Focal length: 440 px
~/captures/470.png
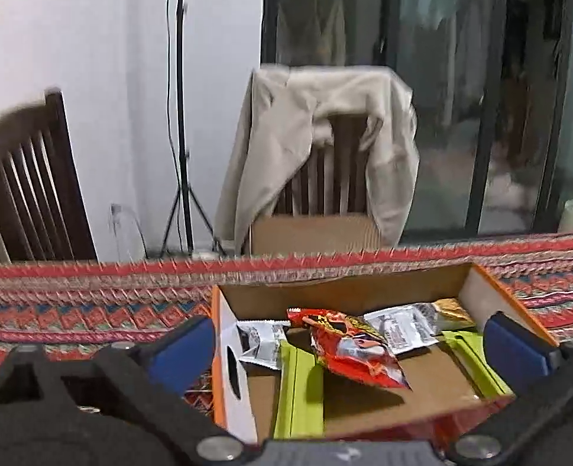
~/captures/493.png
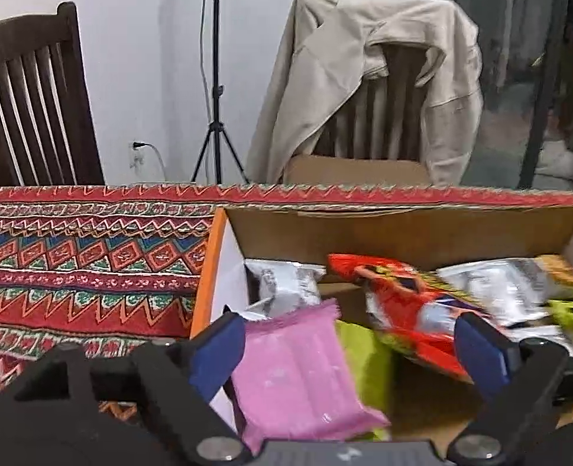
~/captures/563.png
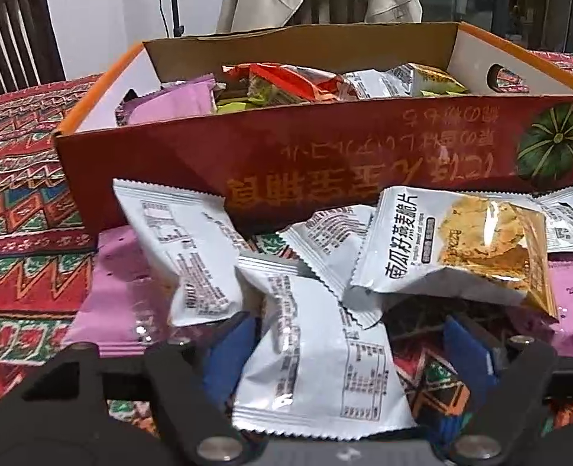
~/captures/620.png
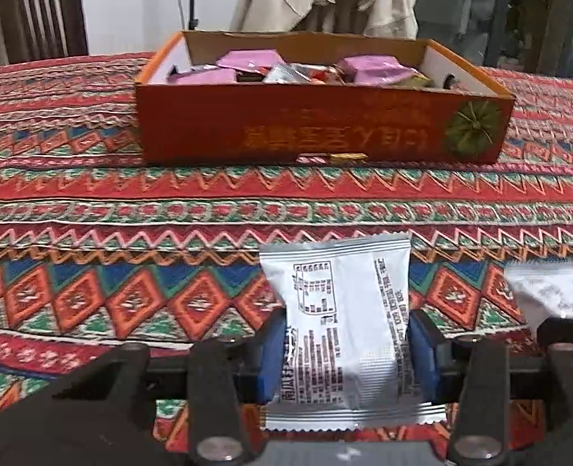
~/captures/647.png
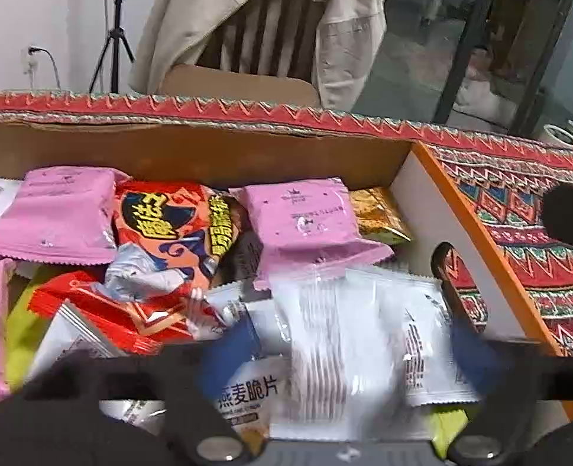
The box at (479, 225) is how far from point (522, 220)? 17 centimeters
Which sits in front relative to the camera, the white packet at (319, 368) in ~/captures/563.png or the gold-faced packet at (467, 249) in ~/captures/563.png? the white packet
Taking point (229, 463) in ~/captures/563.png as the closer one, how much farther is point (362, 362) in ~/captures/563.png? 8 centimeters
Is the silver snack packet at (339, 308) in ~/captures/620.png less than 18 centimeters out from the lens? yes
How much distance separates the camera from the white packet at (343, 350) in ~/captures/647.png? 13 centimeters
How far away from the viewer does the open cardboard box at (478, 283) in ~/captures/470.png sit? 50 centimeters
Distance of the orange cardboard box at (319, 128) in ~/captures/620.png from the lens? 34 centimeters
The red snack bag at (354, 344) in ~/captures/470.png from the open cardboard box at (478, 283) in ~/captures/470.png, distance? 20 centimeters
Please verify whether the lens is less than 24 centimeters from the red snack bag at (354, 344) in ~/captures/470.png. no
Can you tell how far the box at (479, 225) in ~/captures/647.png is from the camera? 23 centimeters
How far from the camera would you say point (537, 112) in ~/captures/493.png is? 179 centimeters
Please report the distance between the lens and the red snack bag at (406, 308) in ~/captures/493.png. 25 centimeters
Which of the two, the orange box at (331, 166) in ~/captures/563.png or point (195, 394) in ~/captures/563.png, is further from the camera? the orange box at (331, 166) in ~/captures/563.png
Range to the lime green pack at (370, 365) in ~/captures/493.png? 24 centimeters
